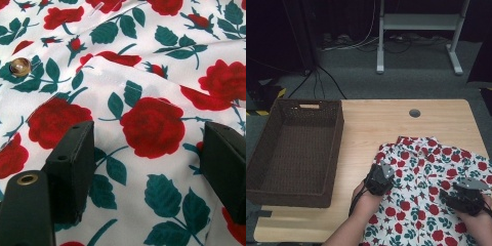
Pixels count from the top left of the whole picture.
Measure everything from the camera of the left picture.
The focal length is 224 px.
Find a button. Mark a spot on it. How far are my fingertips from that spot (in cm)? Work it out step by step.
Where the fingertips would meet: at (146, 135), depth ≈ 11.2 cm
Button: at (20, 66), depth ≈ 13.5 cm
Forward = object depth - fingertip depth = 13.5 - 11.2 = 2.3 cm
Right of the fingertips ≈ -7.5 cm
Down from the fingertips ≈ -4.1 cm
Total distance = sqrt(forward^2 + right^2 + down^2) = sqrt(2.3^2 + (-7.5)^2 + (-4.1)^2) = 8.9 cm
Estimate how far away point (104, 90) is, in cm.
13.2
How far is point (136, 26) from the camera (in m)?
0.157
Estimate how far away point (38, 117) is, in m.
0.120
